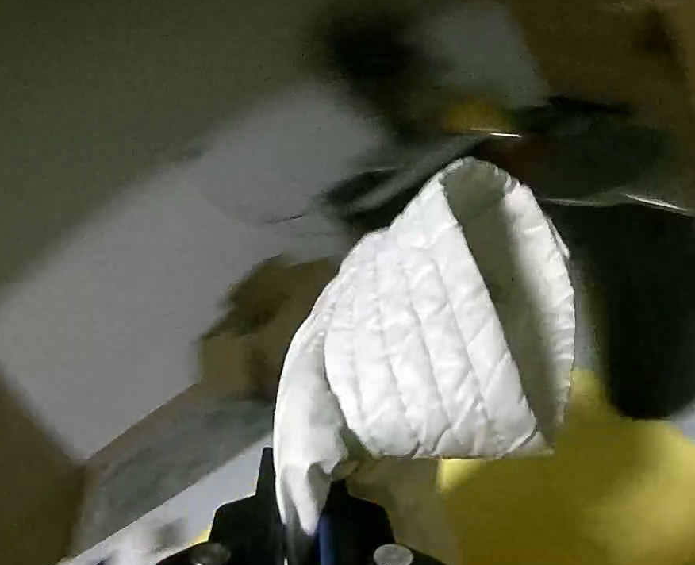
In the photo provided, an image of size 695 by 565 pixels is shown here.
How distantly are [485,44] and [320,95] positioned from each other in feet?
2.93

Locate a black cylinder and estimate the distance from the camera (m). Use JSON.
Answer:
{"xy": [658, 305], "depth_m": 0.338}

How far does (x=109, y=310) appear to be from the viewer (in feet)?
6.10

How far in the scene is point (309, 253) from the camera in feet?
6.81

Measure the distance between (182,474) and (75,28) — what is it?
176.1 centimetres

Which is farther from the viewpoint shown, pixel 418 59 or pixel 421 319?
pixel 418 59

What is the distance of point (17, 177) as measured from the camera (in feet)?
5.34

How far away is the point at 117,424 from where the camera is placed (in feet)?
6.46

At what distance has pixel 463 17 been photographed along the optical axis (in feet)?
6.82

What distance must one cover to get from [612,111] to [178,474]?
2071mm

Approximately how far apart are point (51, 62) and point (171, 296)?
1.13 meters

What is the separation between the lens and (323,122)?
6.480 ft

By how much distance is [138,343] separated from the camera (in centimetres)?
192.8

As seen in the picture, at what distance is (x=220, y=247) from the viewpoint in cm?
195.4

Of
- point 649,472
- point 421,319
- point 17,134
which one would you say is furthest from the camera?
point 17,134

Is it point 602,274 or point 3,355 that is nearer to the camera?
point 602,274

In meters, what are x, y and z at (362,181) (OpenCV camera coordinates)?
(0.055, -0.336, 1.615)

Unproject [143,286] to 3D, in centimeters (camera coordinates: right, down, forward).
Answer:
(-82.8, 0.1, 188.8)
